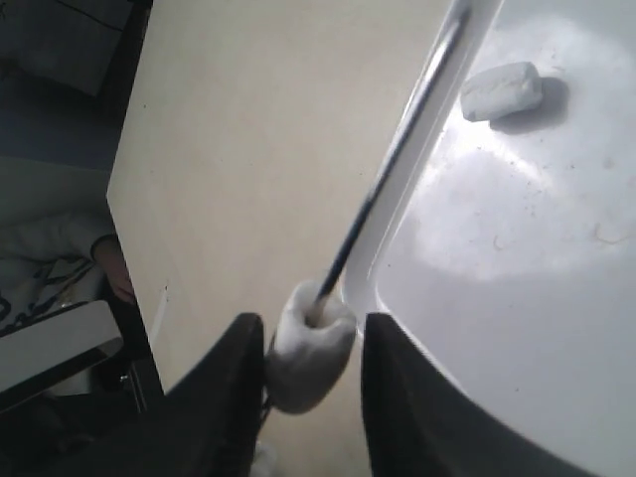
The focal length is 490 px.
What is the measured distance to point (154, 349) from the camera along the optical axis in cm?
51.3

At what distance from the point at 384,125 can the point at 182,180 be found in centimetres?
32.2

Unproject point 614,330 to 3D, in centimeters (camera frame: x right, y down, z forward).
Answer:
(8.9, 3.4, 14.8)

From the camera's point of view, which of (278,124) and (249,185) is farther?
(249,185)

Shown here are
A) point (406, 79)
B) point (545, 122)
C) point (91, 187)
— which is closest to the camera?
point (545, 122)

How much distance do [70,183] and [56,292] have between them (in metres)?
0.50

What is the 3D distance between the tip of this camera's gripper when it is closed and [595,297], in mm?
94

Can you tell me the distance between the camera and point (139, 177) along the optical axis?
68.6 cm

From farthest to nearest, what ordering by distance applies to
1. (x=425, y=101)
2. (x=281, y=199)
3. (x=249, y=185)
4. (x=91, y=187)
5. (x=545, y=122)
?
(x=91, y=187) → (x=249, y=185) → (x=281, y=199) → (x=425, y=101) → (x=545, y=122)

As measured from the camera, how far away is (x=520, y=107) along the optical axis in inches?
6.97

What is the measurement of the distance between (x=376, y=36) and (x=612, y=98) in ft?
0.47

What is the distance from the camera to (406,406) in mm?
78

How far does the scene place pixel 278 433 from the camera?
297 millimetres

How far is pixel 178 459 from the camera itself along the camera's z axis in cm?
6.1

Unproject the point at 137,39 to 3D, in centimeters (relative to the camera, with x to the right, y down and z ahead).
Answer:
(-64.8, -64.7, 178.9)

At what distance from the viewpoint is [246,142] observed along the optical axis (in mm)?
396

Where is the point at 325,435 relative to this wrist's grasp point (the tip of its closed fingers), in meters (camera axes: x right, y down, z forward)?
(0.005, 0.083, 0.139)

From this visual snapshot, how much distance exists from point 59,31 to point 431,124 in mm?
1891

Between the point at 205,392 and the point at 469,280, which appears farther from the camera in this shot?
the point at 469,280

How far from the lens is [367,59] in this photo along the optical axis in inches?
10.82

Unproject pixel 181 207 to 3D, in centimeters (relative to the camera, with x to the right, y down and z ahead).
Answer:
(-14.1, -1.1, 51.3)

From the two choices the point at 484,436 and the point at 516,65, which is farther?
the point at 516,65

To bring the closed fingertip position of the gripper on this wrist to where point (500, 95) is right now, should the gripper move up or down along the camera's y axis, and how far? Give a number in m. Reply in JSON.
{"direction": "up", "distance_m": 0.076}

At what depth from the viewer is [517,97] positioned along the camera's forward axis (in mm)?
174

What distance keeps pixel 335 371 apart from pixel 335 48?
9.31 inches

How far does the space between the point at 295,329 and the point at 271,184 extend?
241 mm

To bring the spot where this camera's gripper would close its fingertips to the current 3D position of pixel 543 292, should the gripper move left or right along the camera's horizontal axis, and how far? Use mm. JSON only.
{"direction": "right", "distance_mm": 78}
